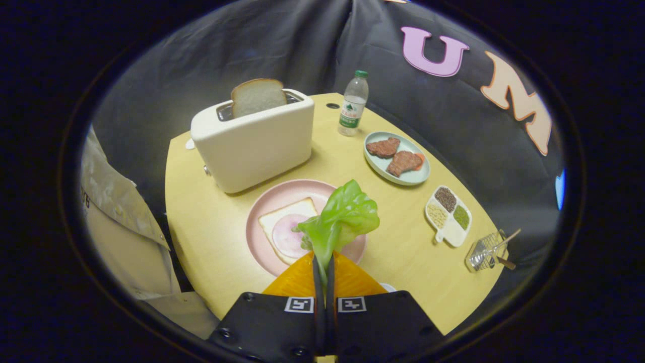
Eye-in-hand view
**Question:** Which is at less depth: the toaster at column 252, row 141 or the pink plate at column 262, row 212?
**Answer:** The toaster.

**Question:** Find which of the point at column 258, row 161 and the point at column 313, row 288 lies farther from the camera.
**Answer:** The point at column 258, row 161.

**Question:** How far is it from the pink plate at column 262, row 212 over to the toaster at column 252, row 141?
**Answer:** 5.5 inches.

**Question:** Is it the case that the point at column 370, row 293 is closer to the camera than the bread at column 282, row 222?
**Answer:** Yes.

**Question:** please estimate depth for the point at column 220, row 188
**Answer:** 11.0 inches.

**Question:** how far is the bread at column 282, row 222 from the point at column 436, row 130 in real life
**Answer:** 25.3 inches.

**Question:** Of the point at column 436, row 130 and the point at column 434, row 92, which is a longer way from the camera?
**Answer:** The point at column 436, row 130.

